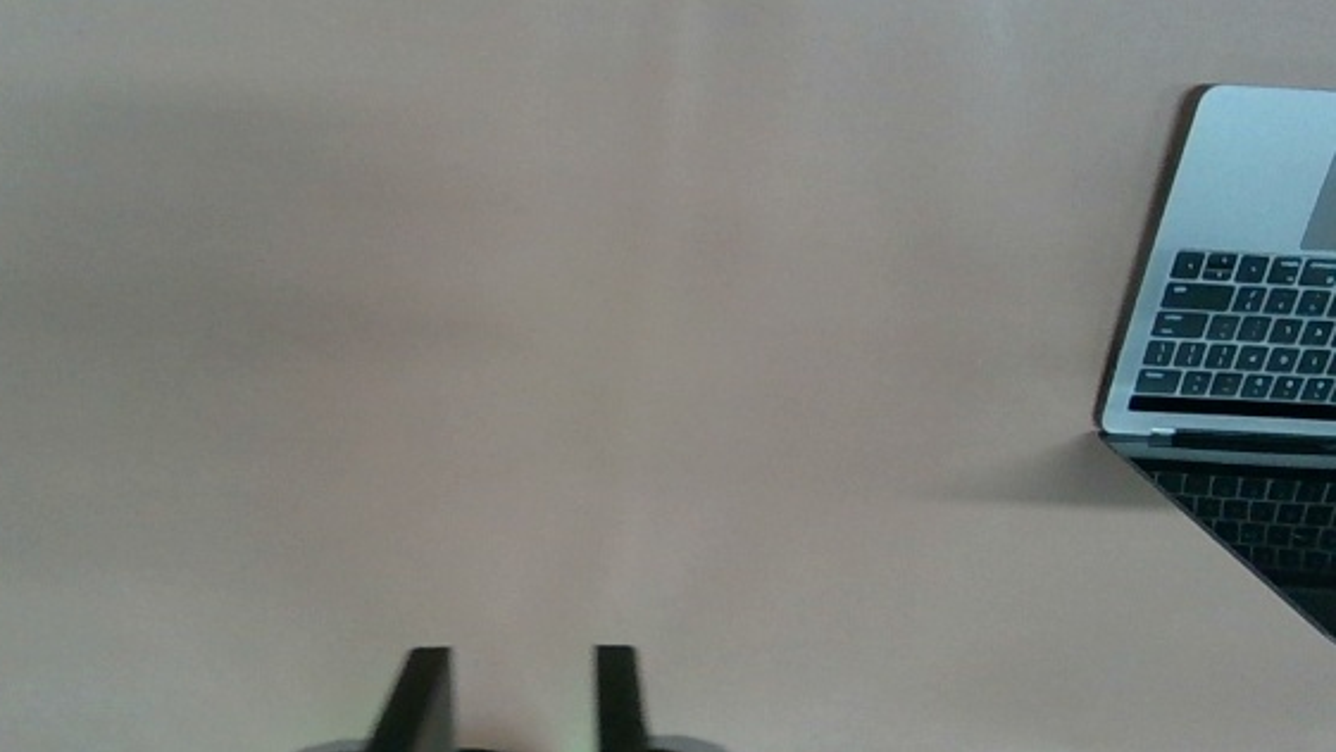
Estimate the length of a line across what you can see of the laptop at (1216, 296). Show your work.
Real size ~ 23.8 cm
Endpoints: (1216, 86), (1216, 536)
Apparent size = 536 - 86 = 450 px
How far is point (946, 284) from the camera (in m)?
0.54
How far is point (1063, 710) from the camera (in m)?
0.66
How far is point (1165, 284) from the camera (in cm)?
53.1
